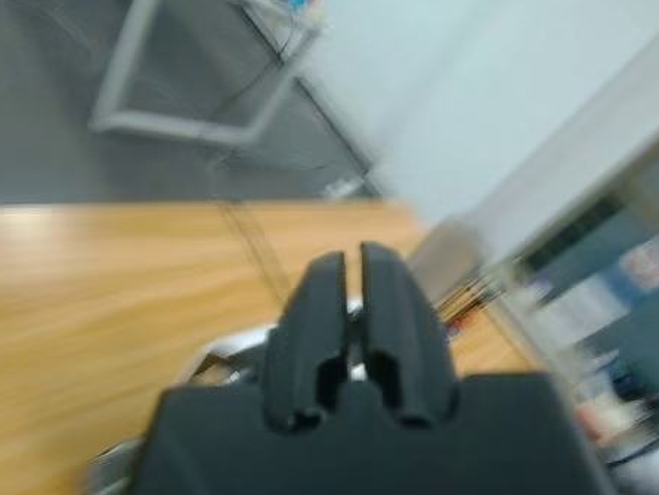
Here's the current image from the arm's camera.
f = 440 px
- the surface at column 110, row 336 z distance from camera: 0.49 metres
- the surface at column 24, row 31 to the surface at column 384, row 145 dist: 1.90 metres
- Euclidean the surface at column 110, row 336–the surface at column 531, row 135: 2.30 metres
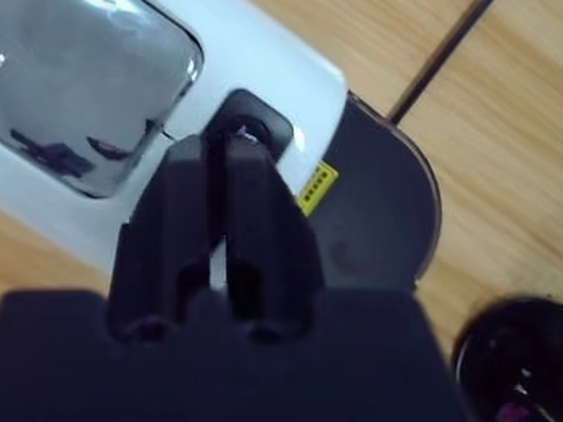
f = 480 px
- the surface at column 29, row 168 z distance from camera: 0.11 metres
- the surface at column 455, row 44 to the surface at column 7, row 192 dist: 0.33 metres
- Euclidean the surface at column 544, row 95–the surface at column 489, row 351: 0.20 metres
